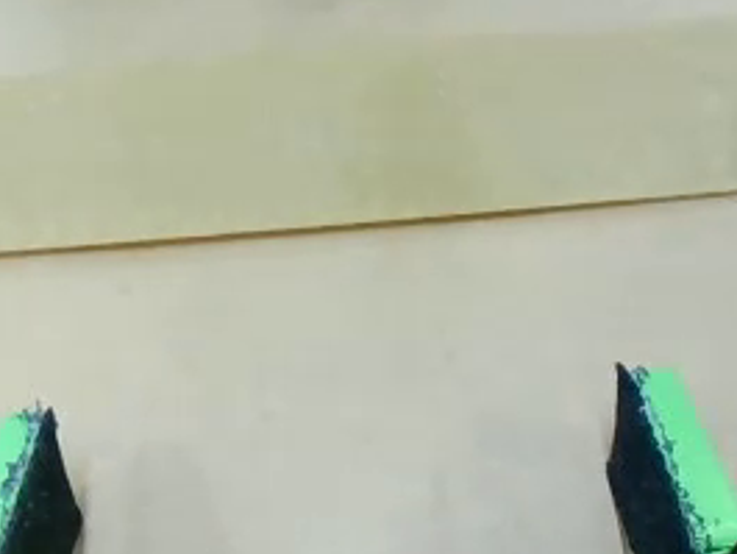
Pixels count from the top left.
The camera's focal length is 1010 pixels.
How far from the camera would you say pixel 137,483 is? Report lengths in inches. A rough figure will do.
Close to 6 inches.
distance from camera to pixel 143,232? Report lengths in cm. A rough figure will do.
The camera is 18 centimetres from pixel 143,232.
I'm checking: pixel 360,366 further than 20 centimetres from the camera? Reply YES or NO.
NO.
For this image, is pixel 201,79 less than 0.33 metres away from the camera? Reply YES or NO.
YES.
